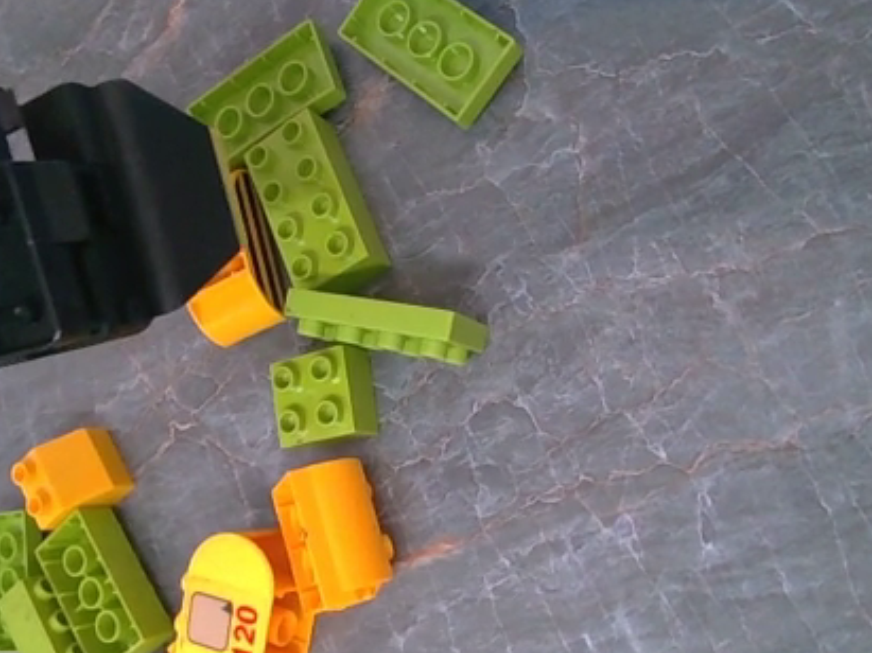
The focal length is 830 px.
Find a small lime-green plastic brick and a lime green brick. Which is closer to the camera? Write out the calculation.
Small lime-green plastic brick: pixel (382, 325), depth ≈ 26.9 cm
Lime green brick: pixel (321, 223), depth ≈ 29.6 cm
Depths: 26.9 < 29.6
Answer: small lime-green plastic brick
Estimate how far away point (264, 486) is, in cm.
32.6
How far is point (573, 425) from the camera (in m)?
0.270
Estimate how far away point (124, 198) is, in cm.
21.0
